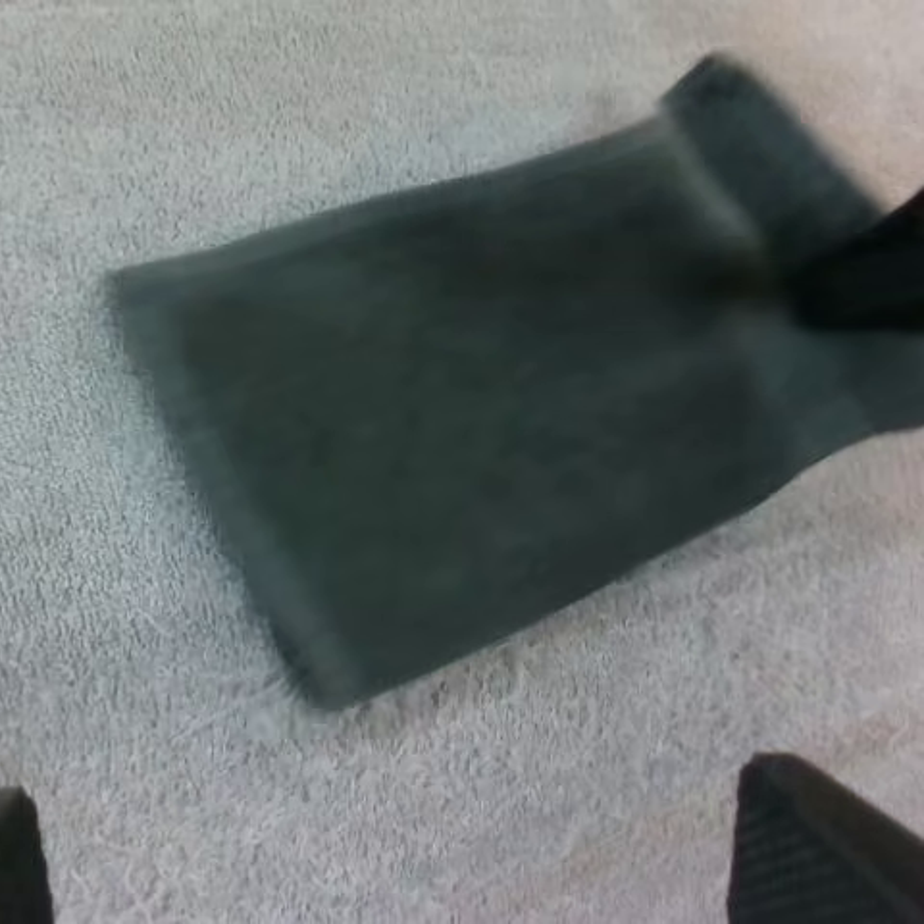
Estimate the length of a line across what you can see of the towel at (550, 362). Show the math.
Real size ≈ 14.6 cm
Edges: (464, 178), (644, 560)
Size in the image = √((644 − 464)² + (560 − 178)²) = 422 px
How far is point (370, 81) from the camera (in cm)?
41.0
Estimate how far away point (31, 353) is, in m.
0.33
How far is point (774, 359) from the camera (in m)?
0.45
